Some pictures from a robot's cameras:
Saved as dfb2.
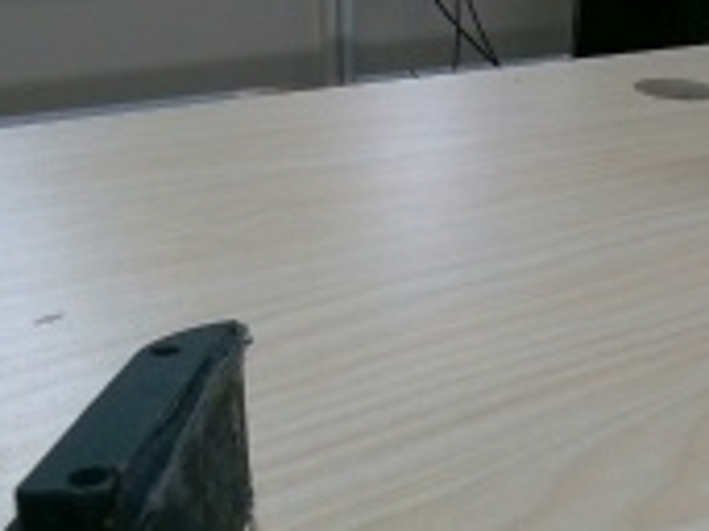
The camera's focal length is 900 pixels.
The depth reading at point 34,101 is 1510 millimetres.
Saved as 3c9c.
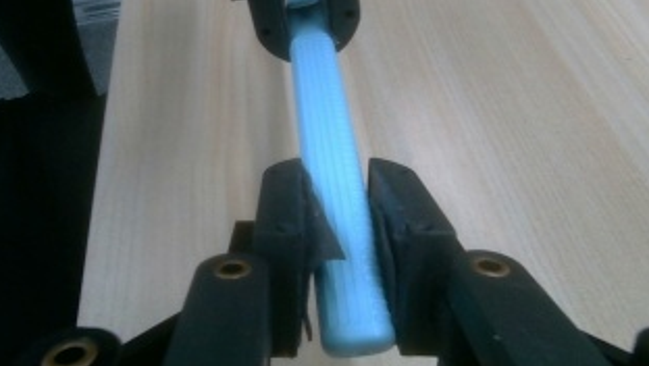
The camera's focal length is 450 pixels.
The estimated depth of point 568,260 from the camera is 144 millimetres.
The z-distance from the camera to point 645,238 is 148 millimetres.
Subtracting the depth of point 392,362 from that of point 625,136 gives 40 millimetres.
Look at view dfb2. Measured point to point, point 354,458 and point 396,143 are 231 millimetres apart.
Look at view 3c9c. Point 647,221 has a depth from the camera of 151 millimetres.
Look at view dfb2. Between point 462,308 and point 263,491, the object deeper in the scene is point 462,308.
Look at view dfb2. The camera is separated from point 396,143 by 417 millimetres.
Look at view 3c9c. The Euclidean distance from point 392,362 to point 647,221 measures 95 millimetres.
